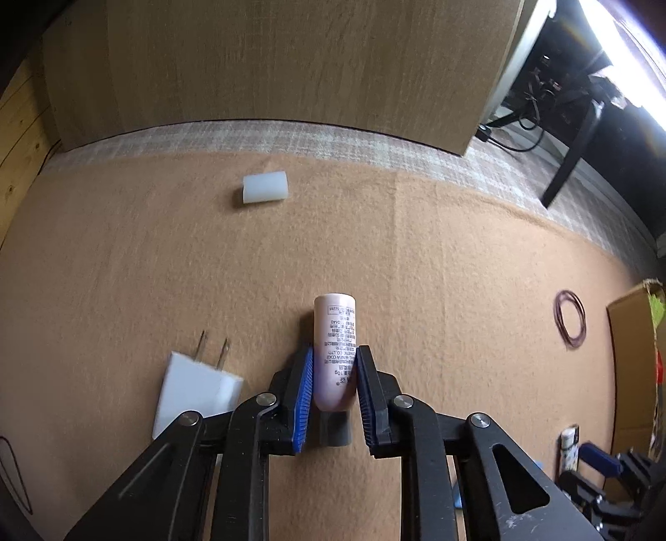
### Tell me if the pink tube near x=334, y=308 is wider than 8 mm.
Yes

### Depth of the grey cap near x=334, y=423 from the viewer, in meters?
0.104

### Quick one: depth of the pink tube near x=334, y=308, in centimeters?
11.6

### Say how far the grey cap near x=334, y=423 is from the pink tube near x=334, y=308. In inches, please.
2.1

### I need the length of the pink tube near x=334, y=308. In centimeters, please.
5.4

